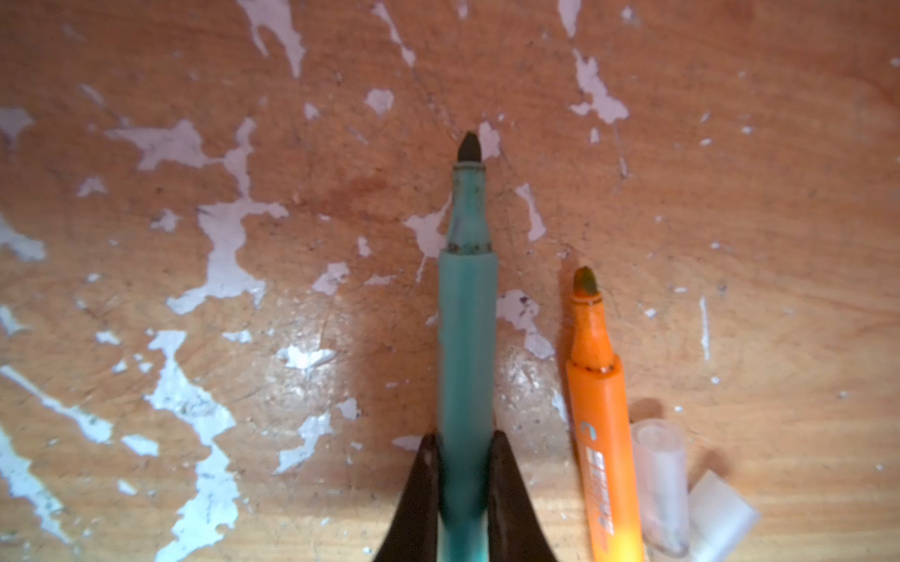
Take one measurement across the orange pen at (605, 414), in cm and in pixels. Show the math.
Physical size ≈ 1.5 cm
Opposite edges: (573, 419), (627, 412)
Size in the image = √((627 − 573)² + (419 − 412)²) = 54 px
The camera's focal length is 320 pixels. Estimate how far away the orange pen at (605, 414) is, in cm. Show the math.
Distance = focal length × physical size ÷ size in the image = 320 × 1.5 ÷ 54 = 8.9 cm
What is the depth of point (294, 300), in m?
0.084
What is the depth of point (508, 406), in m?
0.098
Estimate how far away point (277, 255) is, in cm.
8.2
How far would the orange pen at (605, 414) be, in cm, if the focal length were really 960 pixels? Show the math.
Distance = focal length × physical size ÷ size in the image = 960 × 1.5 ÷ 54 = 26.7 cm
